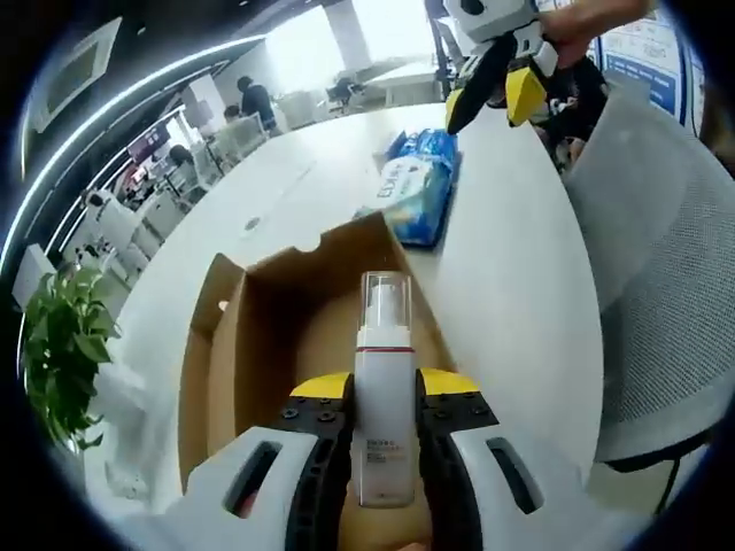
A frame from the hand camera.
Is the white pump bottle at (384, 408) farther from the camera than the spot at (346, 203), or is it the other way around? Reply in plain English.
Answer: Probably the spot at (346, 203).
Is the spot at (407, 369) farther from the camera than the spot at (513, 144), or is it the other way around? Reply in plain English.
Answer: Probably the spot at (513, 144).
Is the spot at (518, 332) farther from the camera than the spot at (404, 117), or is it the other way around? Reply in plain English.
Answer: Probably the spot at (404, 117).
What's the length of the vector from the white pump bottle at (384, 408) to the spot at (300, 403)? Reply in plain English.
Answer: They're about 0.034 meters apart.
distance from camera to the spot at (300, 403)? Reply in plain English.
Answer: I'd say 0.078 meters.
